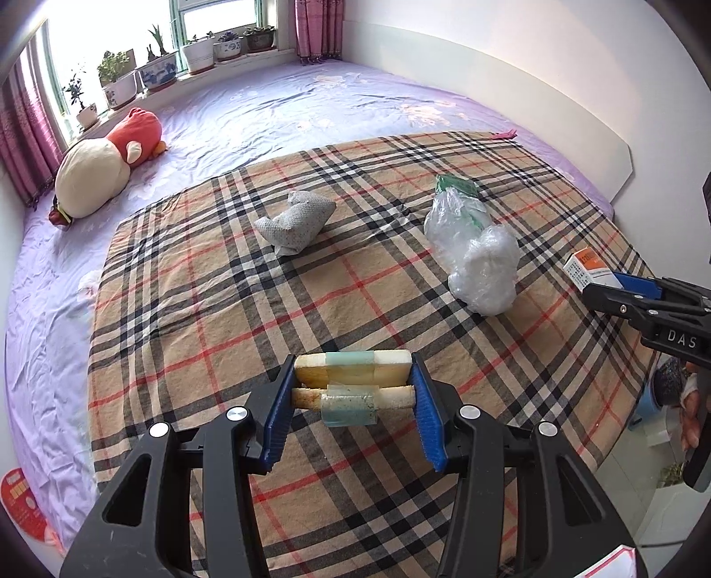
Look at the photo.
the plaid cloth at (221, 337) depth estimate: 147 mm
pixel (260, 227) depth from viewpoint: 166 mm
depth reading for pixel (491, 270): 137 mm
more distant: the white headboard at (533, 89) or the grey speckled pouch at (295, 222): the white headboard
pixel (367, 334)–the grey speckled pouch at (295, 222) distance: 83 mm
